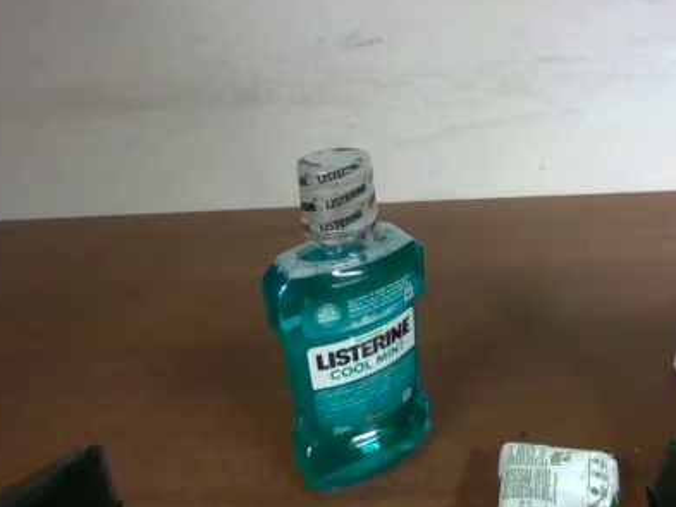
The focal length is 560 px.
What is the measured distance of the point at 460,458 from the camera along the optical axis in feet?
0.988

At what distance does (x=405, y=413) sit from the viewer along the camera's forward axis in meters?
0.287

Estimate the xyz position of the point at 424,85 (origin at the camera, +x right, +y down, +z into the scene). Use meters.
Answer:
(0.087, -0.169, 0.562)

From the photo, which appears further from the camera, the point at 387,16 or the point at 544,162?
the point at 544,162

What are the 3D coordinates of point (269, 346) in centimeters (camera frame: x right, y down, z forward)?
(-4.9, 6.8, 41.2)

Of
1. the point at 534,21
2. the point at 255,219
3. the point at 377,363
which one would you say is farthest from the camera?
the point at 255,219

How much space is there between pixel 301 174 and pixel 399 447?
0.156 metres

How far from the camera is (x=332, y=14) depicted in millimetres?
540

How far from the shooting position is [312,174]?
0.226 metres

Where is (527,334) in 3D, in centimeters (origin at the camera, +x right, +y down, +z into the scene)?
(13.8, 5.9, 39.3)

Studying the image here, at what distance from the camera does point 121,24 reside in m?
0.564

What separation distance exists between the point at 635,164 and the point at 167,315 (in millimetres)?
493

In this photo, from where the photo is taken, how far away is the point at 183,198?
64.6cm

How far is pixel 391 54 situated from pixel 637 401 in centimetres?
38.8

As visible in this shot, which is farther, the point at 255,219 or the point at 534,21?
the point at 255,219

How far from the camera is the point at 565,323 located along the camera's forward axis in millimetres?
399

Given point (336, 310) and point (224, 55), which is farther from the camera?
point (224, 55)

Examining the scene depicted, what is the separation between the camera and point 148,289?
1.659 ft

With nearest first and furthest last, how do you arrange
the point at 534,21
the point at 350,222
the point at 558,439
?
the point at 350,222
the point at 558,439
the point at 534,21

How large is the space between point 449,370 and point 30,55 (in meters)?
0.517

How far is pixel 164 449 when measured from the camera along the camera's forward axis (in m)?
0.334

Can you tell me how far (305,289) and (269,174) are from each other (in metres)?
0.404

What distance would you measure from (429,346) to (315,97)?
0.303 meters
